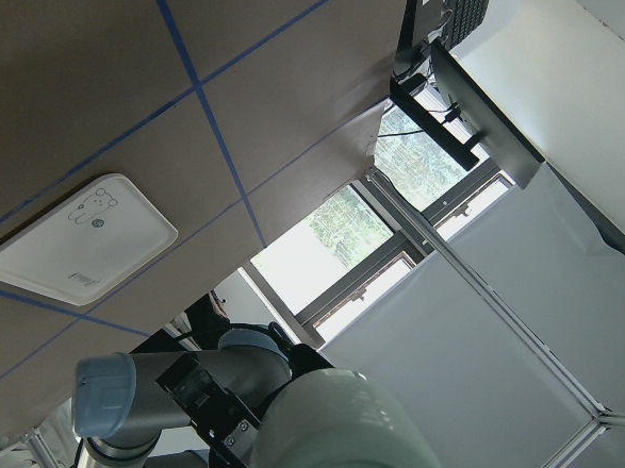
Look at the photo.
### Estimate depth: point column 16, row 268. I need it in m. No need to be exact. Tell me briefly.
The depth is 0.70 m.

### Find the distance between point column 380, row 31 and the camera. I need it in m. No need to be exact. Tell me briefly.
Approximately 0.86 m.

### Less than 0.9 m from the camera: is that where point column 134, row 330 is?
No.

